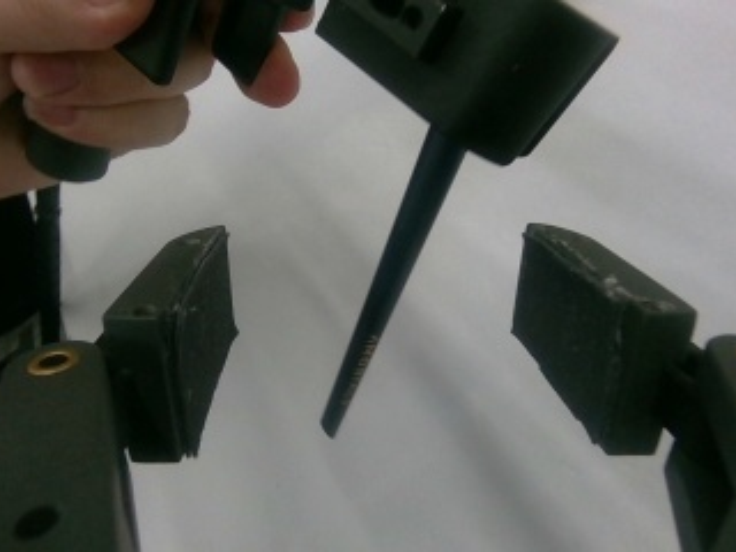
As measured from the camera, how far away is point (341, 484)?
179 millimetres

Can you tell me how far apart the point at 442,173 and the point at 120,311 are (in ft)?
0.195

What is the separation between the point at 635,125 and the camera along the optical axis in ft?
0.715

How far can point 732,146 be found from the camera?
197 millimetres

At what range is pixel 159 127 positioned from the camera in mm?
149

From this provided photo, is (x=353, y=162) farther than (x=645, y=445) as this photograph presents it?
Yes

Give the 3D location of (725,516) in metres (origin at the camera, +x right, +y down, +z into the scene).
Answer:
(0.044, 0.030, 0.064)

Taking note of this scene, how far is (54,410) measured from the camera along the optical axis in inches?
2.35

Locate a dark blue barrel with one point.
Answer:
[387,300]

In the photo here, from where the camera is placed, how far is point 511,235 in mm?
210

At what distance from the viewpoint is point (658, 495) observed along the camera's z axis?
5.75 inches

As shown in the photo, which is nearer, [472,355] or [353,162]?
[472,355]

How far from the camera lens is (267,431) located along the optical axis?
20.0 centimetres

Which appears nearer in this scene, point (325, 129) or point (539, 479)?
point (539, 479)

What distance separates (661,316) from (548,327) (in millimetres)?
25

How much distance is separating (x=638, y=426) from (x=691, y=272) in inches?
4.81

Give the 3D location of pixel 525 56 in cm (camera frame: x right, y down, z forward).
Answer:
(2.2, -3.1, 7.2)

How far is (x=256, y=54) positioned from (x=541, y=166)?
145 millimetres
